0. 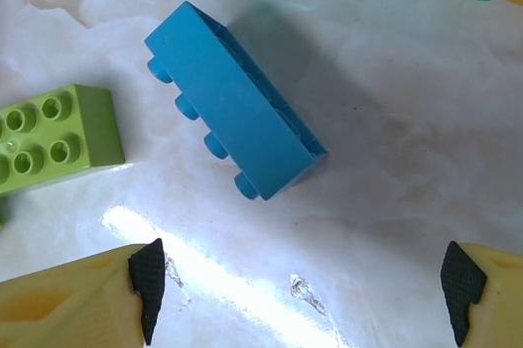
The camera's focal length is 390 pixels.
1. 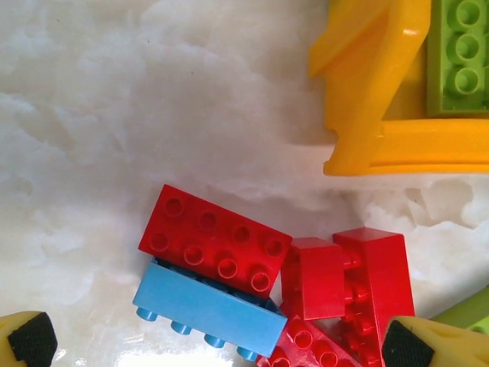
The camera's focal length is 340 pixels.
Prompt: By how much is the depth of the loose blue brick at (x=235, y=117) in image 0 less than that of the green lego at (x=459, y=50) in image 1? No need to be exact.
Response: 51 mm

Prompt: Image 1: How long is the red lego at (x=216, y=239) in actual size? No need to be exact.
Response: 63 mm

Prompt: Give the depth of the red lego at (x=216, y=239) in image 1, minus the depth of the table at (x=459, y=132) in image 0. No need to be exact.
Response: 20 mm

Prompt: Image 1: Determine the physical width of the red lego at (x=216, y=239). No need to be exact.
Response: 31 mm

